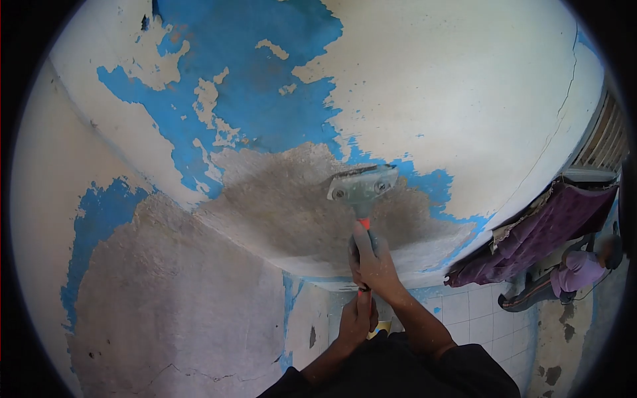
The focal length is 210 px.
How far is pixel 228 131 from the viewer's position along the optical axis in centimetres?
22.1

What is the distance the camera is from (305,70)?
0.512 feet

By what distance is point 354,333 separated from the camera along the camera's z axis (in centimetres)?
32.4

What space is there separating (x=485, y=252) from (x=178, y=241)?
113.3cm

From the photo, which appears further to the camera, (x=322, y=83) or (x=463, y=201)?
(x=463, y=201)

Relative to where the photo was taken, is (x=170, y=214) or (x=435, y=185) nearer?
(x=435, y=185)

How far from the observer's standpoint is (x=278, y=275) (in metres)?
0.914

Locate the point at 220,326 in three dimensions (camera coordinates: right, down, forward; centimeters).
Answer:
(-30.6, 35.5, 47.3)

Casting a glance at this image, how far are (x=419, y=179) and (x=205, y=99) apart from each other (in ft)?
1.030

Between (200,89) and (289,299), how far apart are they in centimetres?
103.3

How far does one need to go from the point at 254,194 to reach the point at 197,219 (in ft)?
0.794

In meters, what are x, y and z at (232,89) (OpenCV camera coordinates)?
(-0.093, -0.120, 0.169)

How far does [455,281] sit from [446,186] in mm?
761

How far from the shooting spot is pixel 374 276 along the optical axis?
0.929 feet

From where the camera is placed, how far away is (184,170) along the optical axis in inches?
11.46

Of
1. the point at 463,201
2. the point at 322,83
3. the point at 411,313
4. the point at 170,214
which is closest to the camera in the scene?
the point at 322,83

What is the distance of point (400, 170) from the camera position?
0.275m

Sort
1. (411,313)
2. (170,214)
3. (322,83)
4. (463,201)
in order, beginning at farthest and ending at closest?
(170,214) → (463,201) → (411,313) → (322,83)

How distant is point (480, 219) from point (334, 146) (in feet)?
1.379

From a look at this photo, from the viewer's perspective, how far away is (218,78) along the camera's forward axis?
0.510 ft

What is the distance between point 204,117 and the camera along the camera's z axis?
19.7cm

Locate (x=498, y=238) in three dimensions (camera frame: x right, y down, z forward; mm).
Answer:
(500, 91, 417)

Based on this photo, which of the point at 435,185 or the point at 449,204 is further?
the point at 449,204
